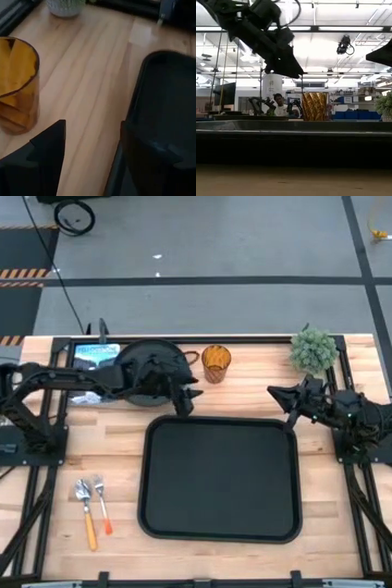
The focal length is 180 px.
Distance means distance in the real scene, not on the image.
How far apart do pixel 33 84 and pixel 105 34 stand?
0.279 metres

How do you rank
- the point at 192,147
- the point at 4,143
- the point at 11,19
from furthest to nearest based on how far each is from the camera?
the point at 11,19
the point at 192,147
the point at 4,143

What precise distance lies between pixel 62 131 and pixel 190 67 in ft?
1.160

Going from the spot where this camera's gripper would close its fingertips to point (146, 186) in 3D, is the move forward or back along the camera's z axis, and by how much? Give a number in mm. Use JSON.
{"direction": "back", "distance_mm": 31}

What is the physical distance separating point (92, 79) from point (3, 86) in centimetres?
15.5

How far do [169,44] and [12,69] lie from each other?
1.145ft

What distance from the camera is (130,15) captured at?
0.467 m

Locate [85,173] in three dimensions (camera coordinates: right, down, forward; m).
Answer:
(-0.017, 0.100, 0.230)

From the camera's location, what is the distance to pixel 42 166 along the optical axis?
5.8 centimetres

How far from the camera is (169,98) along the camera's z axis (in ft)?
1.066

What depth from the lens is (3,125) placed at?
207 mm

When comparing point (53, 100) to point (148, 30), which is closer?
point (53, 100)

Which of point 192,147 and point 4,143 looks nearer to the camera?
point 4,143

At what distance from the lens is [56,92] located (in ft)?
0.970

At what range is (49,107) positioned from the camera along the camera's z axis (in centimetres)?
27.7

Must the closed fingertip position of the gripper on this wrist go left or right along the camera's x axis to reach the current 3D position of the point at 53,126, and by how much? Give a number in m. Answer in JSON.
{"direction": "left", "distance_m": 0.023}

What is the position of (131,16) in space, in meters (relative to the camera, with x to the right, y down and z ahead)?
(0.086, -0.210, 0.466)

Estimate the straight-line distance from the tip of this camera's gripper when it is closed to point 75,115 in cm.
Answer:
17.1

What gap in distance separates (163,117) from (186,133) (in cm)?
4.2

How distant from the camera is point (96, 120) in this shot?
278mm

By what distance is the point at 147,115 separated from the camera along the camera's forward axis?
29.6 cm

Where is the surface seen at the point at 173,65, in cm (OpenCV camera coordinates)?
(15.1, -6.5, 37.1)

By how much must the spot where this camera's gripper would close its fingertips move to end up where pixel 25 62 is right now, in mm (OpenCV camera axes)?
(-87, -63, 96)

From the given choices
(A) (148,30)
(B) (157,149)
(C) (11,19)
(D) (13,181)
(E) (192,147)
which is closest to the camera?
(D) (13,181)

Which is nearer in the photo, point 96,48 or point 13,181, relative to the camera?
point 13,181

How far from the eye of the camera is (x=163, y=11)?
1.486 feet
